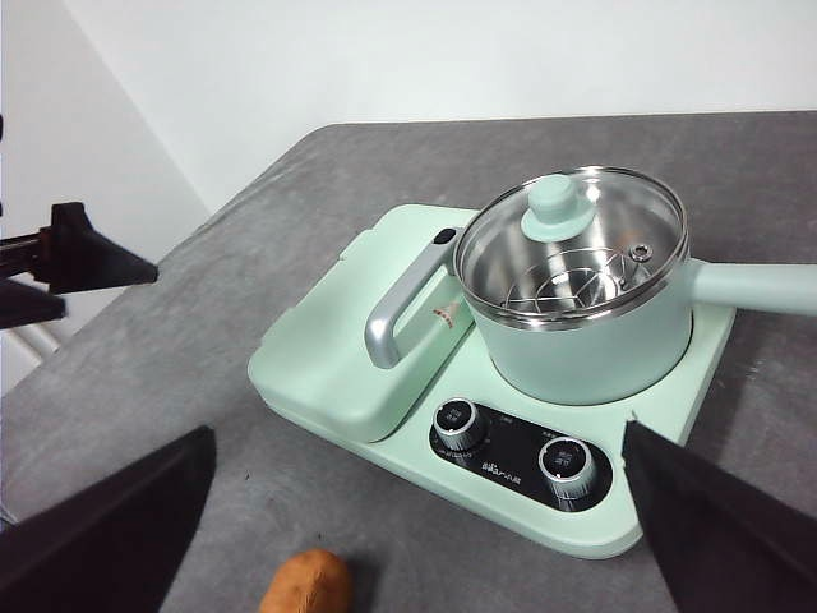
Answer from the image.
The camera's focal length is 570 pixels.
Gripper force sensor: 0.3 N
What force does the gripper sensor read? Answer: 0.3 N
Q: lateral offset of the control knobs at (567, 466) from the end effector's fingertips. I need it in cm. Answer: right by 9.2
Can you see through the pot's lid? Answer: Yes, the lid is clear glass.
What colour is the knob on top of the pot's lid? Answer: Pale mint green
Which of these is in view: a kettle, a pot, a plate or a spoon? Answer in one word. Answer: Pot
